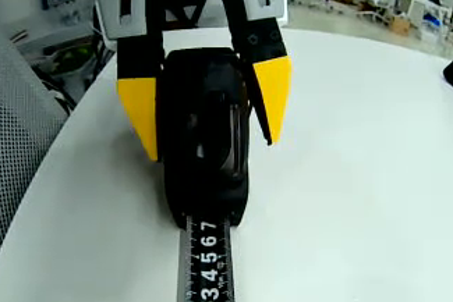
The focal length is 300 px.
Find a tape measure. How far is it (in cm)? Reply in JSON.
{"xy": [209, 298], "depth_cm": 13.0}
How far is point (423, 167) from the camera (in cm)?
20.3
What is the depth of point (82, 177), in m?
0.21
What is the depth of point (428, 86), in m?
0.32
